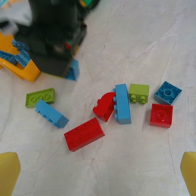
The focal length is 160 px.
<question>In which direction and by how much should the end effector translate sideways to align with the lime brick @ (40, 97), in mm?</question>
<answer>left: 124 millimetres</answer>
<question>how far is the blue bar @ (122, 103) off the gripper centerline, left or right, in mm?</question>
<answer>right: 38 millimetres</answer>
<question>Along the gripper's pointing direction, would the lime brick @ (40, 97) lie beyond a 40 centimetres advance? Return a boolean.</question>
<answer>false</answer>
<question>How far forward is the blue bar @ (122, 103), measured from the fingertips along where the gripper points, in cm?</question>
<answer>16.9 centimetres</answer>
